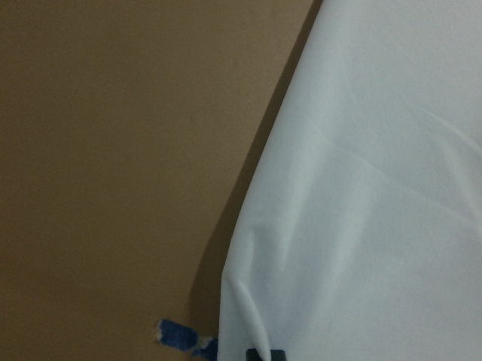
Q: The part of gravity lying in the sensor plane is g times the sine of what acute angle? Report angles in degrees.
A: 23°.
